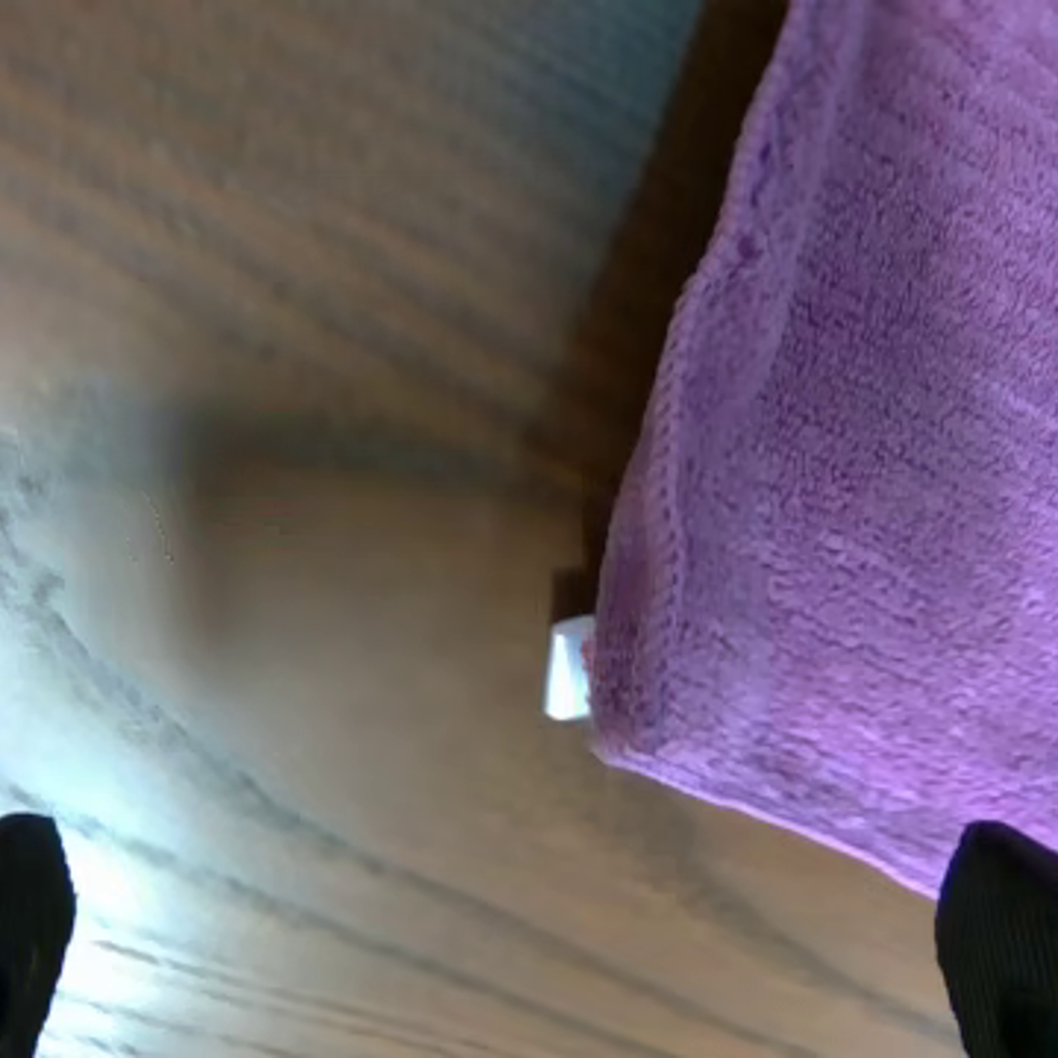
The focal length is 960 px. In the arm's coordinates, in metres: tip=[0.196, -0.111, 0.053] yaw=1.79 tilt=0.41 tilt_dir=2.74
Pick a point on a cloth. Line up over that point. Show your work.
Cloth: at (1012, 577)
Spot straight below the gripper: (393, 684)
Gap right in the picture ~ 0.116 m
Gap up in the picture ~ 0.015 m
Picture right, in the arm's axes = (cos(yaw), sin(yaw)) = (cos(1.79), sin(1.79)) = (-0.217, 0.976)
Picture up, in the arm's axes = (-sin(yaw), cos(yaw)) = (-0.976, -0.217)
Move = gap right * picture right + gap up * picture up = 0.116 * (-0.217, 0.976) + 0.015 * (-0.976, -0.217) = (-0.040, 0.110) m
New position = tip + move = (0.196, -0.111) + (-0.040, 0.110) = (0.156, -0.001) m
Length of the move = sqrt((-0.040)**2 + 0.110**2) = 0.117 m
Lined up to begin with (within 0.02 m)? 0.117 >= 0.02, so no
